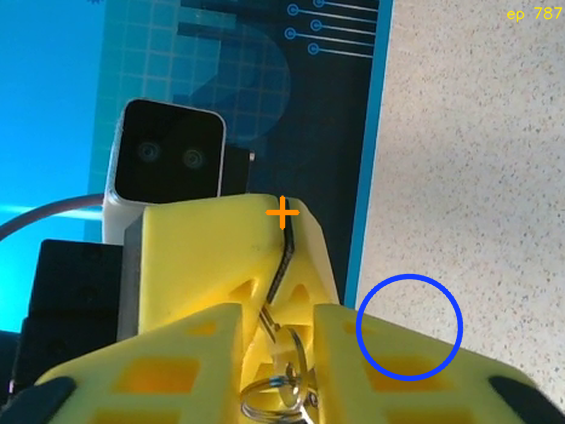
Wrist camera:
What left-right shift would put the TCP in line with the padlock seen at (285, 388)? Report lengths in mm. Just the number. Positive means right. 2
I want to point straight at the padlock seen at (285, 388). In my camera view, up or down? down
